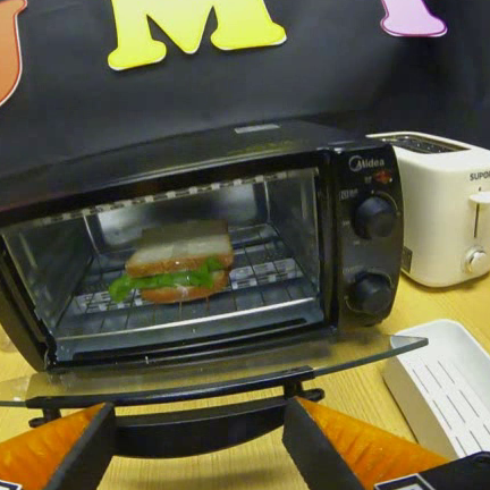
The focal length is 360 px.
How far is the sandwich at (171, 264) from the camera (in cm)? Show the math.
Physical size ≈ 10.5 cm
Opposite edges: (123, 273), (232, 253)
Size in pixels = √((232 - 123)² + (273 - 253)²) = 111 px
Distance = focal length × physical size / size in pixels = 360 × 10.5 / 111 = 34.1 cm
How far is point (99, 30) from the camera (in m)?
0.556
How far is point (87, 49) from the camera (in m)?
0.570
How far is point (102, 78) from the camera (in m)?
0.600
